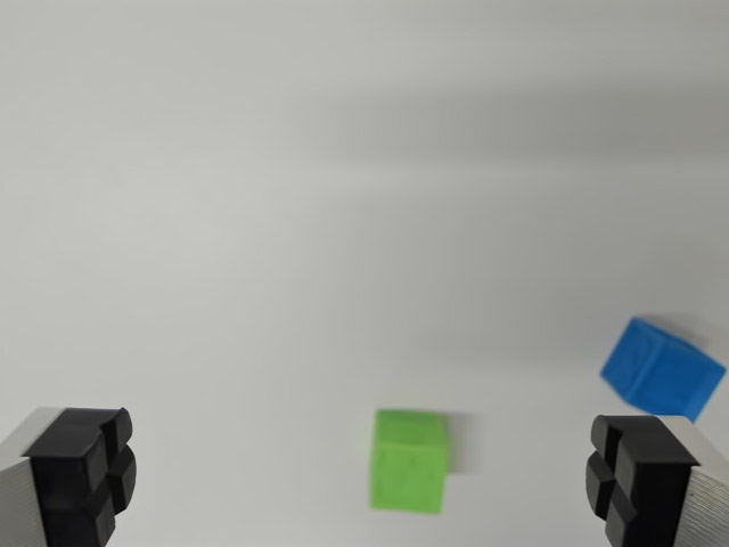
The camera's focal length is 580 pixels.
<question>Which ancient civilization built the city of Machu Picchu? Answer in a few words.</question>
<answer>The Inca civilization</answer>
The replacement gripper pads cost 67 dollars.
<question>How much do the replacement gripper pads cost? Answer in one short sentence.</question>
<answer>The replacement gripper pads cost 67 dollars.</answer>
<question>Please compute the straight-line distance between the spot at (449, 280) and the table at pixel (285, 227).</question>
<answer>About 13.3 cm.</answer>
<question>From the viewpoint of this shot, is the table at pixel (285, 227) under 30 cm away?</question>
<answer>No</answer>
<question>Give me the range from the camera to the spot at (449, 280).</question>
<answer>45.0 cm, roughly.</answer>
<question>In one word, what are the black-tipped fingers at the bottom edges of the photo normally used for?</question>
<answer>Grasping</answer>
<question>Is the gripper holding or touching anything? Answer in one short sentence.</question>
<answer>No, the gripper's fingers are open with nothing held between them.</answer>
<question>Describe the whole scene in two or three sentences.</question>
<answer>The camera looks down on a plain, pale surface with soft shadows across it. A green block sits near the bottom middle, and a blue block lies at the right, partly hidden by a gripper finger. Two dark gripper fingers reach in from the lower left and lower right corners.</answer>
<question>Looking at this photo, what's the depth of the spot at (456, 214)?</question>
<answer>Close to 43.8 cm.</answer>
